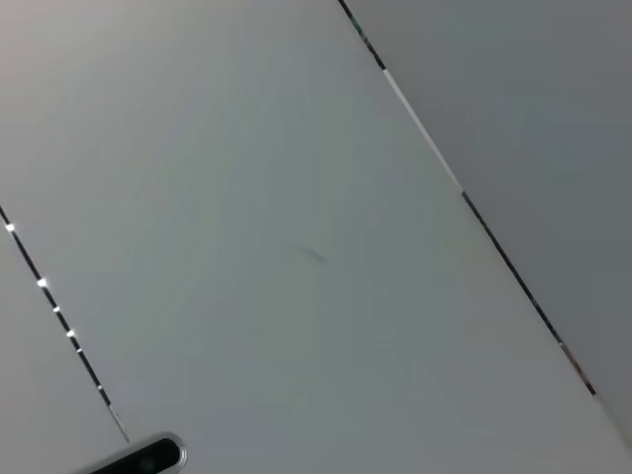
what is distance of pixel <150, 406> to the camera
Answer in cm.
About 78.6 centimeters

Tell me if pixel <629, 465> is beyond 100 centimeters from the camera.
No

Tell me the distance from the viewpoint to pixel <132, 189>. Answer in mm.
About 842 millimeters

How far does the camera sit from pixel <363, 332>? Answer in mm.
About 834 millimeters

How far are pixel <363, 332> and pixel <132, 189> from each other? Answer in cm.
About 27.6 centimeters

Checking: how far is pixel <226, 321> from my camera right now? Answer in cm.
About 81.8 centimeters

